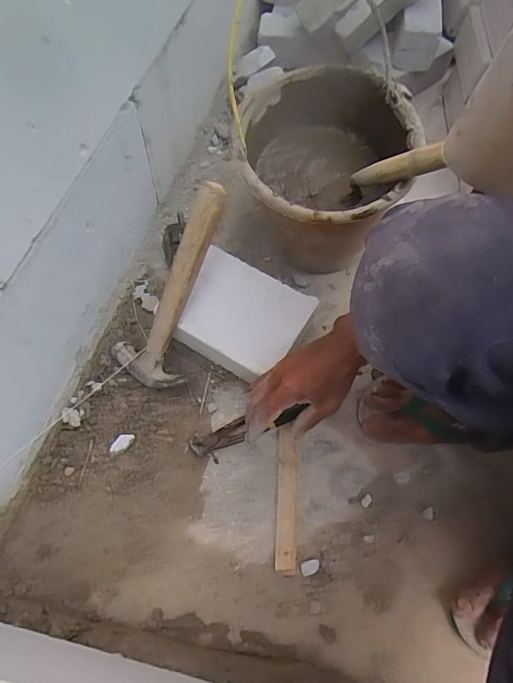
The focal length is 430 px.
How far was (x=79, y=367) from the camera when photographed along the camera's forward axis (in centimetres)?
60.8

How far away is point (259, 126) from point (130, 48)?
34.5 cm

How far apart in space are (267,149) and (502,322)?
0.537 metres

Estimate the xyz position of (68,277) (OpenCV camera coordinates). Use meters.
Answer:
(-0.237, -0.081, 0.539)

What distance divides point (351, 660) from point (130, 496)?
0.327m

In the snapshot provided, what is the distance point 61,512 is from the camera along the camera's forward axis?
21.82 inches

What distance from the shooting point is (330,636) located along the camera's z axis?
49.9 centimetres

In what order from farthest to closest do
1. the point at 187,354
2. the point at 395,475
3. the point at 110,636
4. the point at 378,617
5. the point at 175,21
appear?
the point at 175,21
the point at 187,354
the point at 395,475
the point at 378,617
the point at 110,636

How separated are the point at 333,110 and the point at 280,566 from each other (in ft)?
2.187

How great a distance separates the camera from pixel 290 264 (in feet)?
2.361

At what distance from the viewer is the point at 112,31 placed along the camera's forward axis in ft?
2.259

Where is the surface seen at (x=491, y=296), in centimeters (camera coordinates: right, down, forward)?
(12.0, -2.3, 21.8)

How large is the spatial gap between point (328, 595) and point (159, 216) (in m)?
0.619

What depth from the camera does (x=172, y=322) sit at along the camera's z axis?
57.6cm

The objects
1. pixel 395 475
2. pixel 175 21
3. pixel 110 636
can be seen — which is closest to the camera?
pixel 110 636

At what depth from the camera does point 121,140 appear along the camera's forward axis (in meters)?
0.544

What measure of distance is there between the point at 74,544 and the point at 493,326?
0.544 metres

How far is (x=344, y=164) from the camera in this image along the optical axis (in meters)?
0.677

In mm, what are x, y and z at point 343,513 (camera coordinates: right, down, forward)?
(114, 226, 560)

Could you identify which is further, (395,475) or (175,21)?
(175,21)

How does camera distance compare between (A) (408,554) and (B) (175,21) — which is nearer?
(A) (408,554)

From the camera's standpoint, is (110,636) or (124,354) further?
(124,354)

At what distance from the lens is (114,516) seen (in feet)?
1.817
